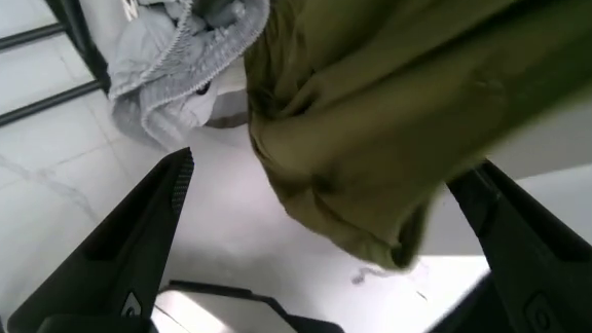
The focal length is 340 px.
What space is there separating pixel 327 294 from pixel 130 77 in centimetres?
64.6

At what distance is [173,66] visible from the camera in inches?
10.93

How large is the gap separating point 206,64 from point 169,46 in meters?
0.034

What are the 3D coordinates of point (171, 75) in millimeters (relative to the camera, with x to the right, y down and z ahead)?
(-107, -78, 284)

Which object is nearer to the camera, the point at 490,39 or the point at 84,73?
the point at 490,39

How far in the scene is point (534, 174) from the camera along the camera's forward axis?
0.444 m

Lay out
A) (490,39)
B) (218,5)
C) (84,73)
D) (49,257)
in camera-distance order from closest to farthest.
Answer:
(490,39) < (218,5) < (49,257) < (84,73)

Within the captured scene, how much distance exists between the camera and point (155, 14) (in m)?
0.291

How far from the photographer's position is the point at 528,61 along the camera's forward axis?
0.140 m

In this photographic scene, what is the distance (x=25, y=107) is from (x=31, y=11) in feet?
0.699

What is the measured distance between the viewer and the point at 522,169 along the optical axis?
454 millimetres

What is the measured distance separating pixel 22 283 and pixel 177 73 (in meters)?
0.548

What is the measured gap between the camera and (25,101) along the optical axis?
63.0 cm

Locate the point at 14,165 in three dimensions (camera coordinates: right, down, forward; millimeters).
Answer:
(-519, -1, 602)

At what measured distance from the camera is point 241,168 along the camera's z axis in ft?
2.490

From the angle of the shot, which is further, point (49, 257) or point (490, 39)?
point (49, 257)

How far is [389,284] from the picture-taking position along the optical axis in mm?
821

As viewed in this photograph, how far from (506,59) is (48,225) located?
2.389 feet

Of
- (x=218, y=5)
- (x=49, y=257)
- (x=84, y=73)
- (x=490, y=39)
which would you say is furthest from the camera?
(x=84, y=73)

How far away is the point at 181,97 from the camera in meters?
0.290

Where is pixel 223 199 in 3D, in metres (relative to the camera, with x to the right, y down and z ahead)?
(-0.158, 0.073, 0.728)

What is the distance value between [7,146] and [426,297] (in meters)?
0.989

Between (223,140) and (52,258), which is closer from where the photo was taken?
(52,258)
